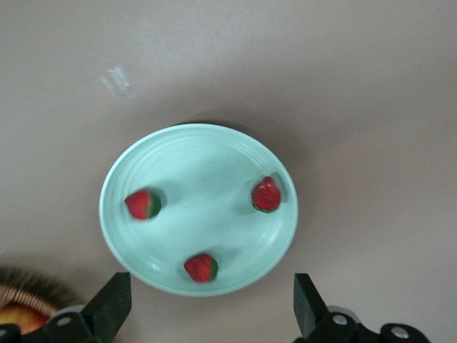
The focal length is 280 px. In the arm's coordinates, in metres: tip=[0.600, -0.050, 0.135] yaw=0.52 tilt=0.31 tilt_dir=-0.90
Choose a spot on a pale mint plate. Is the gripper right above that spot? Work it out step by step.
Pale mint plate: pixel (203, 160)
Going straight down, the gripper lands at: (213, 183)
Gap right in the picture ~ -0.009 m
Gap up in the picture ~ 0.027 m
Picture right, in the arm's axes = (cos(yaw), sin(yaw)) = (cos(0.52), sin(0.52)) = (0.868, 0.497)
Picture up, in the arm's axes = (-sin(yaw), cos(yaw)) = (-0.497, 0.868)
Move = gap right * picture right + gap up * picture up = -0.009 * (0.868, 0.497) + 0.027 * (-0.497, 0.868) = (-0.021, 0.019) m
Goal = tip + move = (0.600, -0.050) + (-0.021, 0.019) = (0.579, -0.031) m
Distance to move = sqrt((-0.021)**2 + 0.019**2) = 0.028 m
Lined up (within 0.02 m)? 0.028 >= 0.02, so no
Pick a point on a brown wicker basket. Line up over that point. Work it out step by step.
Brown wicker basket: pixel (25, 294)
Going straight down, the gripper lands at: (213, 183)
Gap right in the picture ~ -0.206 m
Gap up in the picture ~ -0.104 m
Picture right, in the arm's axes = (cos(yaw), sin(yaw)) = (cos(0.52), sin(0.52)) = (0.868, 0.497)
Picture up, in the arm's axes = (-sin(yaw), cos(yaw)) = (-0.497, 0.868)
Move = gap right * picture right + gap up * picture up = -0.206 * (0.868, 0.497) + (-0.104) * (-0.497, 0.868) = (-0.127, -0.193) m
Goal = tip + move = (0.600, -0.050) + (-0.127, -0.193) = (0.473, -0.243) m
Distance to move = sqrt((-0.127)**2 + (-0.193)**2) = 0.231 m
Already lined up (within 0.02 m)? 0.231 >= 0.02, so no
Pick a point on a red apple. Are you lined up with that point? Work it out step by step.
Red apple: pixel (18, 316)
Going straight down, the gripper lands at: (213, 183)
Gap right in the picture ~ -0.219 m
Gap up in the picture ~ -0.131 m
Picture right, in the arm's axes = (cos(yaw), sin(yaw)) = (cos(0.52), sin(0.52)) = (0.868, 0.497)
Picture up, in the arm's axes = (-sin(yaw), cos(yaw)) = (-0.497, 0.868)
Move = gap right * picture right + gap up * picture up = -0.219 * (0.868, 0.497) + (-0.131) * (-0.497, 0.868) = (-0.125, -0.223) m
Goal = tip + move = (0.600, -0.050) + (-0.125, -0.223) = (0.475, -0.273) m
Distance to move = sqrt((-0.125)**2 + (-0.223)**2) = 0.256 m
Lined up (within 0.02 m)? 0.256 >= 0.02, so no
